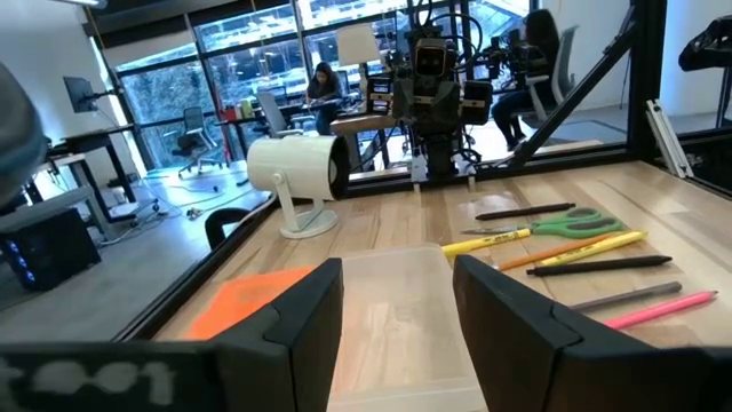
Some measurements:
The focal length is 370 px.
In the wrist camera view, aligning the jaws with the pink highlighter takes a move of 28.7 centimetres right and 13.1 centimetres down.
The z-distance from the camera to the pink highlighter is 32.9 centimetres.
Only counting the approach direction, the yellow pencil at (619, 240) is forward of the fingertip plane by 29.8 centimetres.
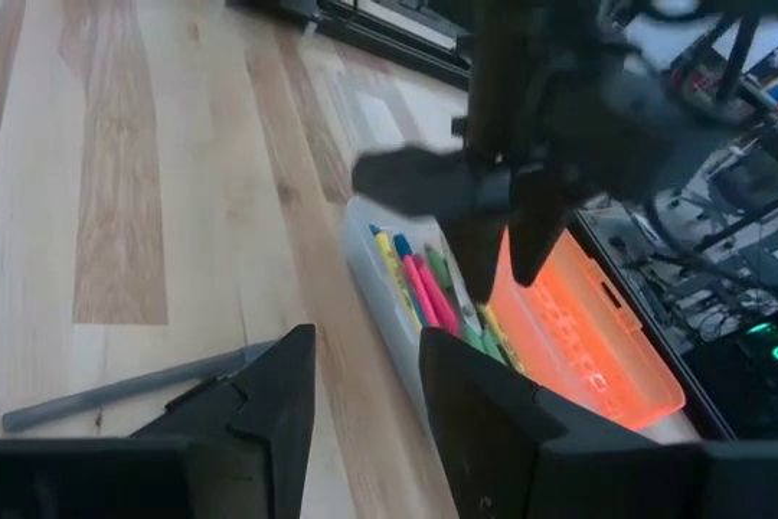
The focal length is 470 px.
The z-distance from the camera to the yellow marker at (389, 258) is 33.2 centimetres.
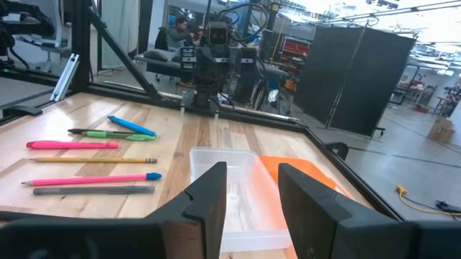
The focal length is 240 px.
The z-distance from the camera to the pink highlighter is 39.6 centimetres.
